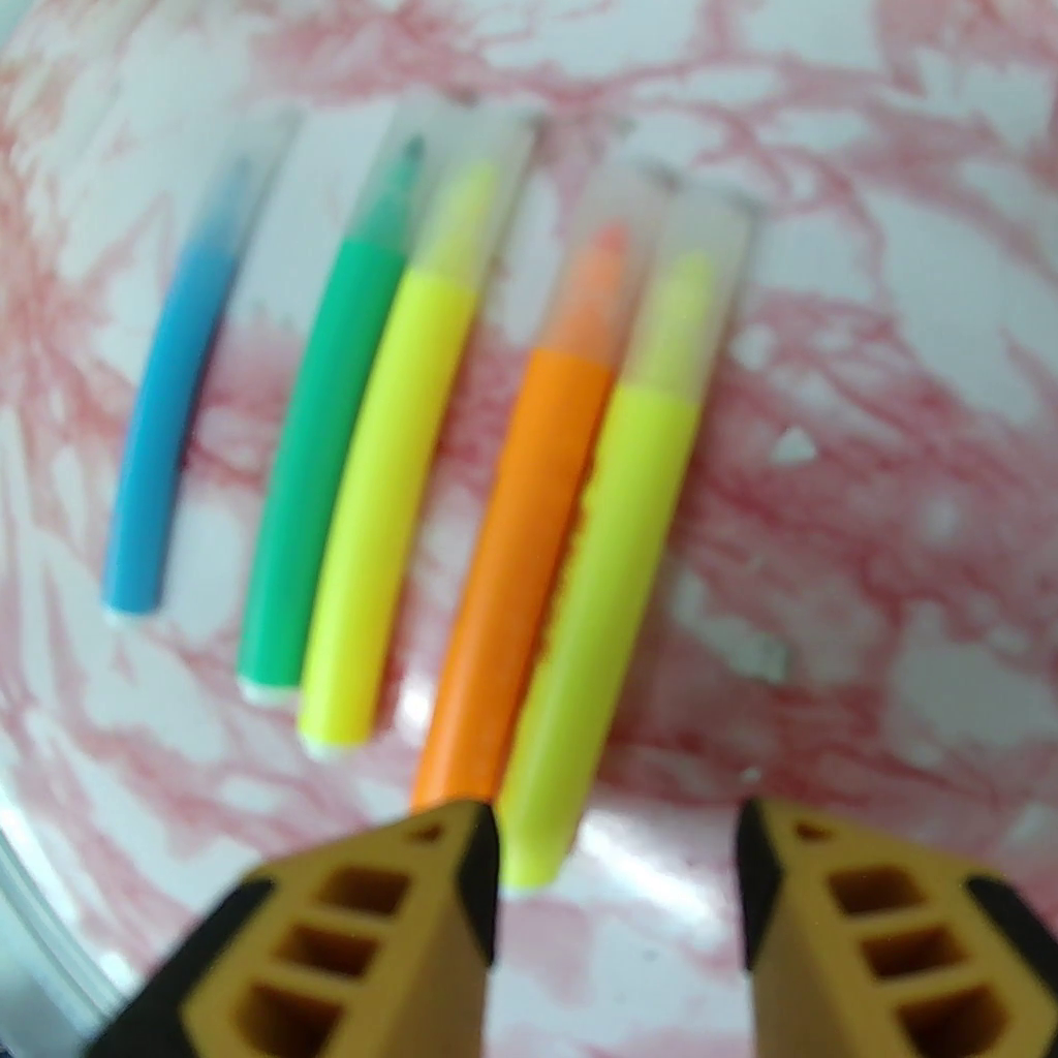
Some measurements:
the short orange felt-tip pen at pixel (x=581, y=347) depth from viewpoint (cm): 11.5
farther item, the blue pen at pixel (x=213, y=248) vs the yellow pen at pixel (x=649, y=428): blue pen
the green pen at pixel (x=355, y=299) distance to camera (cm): 12.2
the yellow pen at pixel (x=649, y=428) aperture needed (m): 0.014
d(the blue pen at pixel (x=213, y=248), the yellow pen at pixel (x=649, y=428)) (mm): 115
